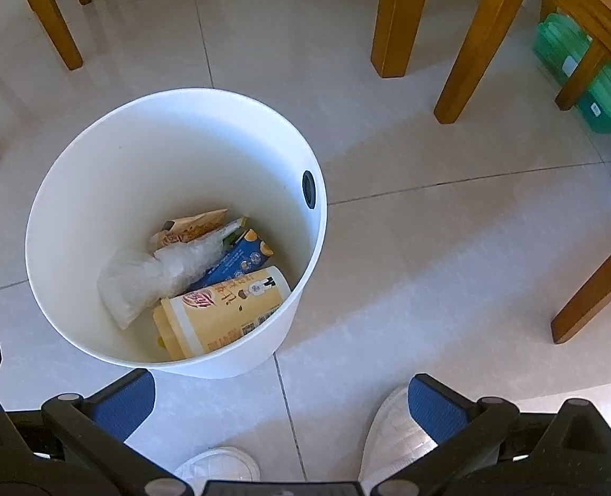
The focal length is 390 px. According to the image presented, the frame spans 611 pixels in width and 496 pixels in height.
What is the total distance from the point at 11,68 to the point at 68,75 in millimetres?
264

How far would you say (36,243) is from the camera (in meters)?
0.28

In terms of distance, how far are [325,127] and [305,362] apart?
1.305 feet

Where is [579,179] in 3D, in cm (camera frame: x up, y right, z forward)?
(15.3, 56.9, 66.0)

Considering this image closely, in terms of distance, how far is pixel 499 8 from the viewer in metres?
0.43

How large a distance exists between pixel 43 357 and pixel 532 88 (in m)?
1.12

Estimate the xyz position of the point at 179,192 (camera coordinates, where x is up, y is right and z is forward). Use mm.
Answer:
(67, -148, 444)

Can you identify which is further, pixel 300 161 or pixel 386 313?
pixel 386 313

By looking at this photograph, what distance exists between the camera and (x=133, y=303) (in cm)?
39.3

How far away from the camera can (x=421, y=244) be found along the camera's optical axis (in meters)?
0.58

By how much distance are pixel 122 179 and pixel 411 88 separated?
22.95 inches

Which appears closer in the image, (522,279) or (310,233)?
(310,233)

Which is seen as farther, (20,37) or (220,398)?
(20,37)

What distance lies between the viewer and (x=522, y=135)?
69.1cm

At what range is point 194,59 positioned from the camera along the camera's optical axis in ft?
2.44

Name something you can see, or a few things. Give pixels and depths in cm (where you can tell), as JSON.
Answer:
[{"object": "orange wrapper", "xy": [191, 228], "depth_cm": 47.1}, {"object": "clear plastic bag", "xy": [154, 275]}, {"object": "blue carton", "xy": [238, 254], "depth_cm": 46.6}, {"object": "yellow cup", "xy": [223, 312], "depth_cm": 38.6}]

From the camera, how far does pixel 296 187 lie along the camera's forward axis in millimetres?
357

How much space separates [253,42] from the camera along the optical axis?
2.516ft
